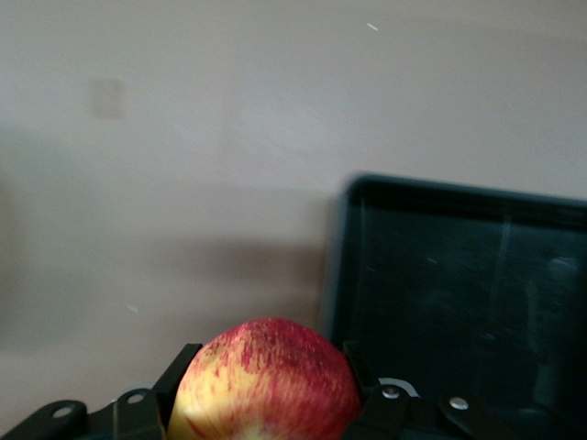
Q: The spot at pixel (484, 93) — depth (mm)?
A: 286 mm
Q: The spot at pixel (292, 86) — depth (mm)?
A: 279 mm
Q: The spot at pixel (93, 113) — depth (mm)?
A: 275 mm
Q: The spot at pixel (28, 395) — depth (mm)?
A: 291 mm
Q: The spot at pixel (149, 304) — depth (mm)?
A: 289 mm
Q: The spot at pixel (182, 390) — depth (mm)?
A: 119 mm
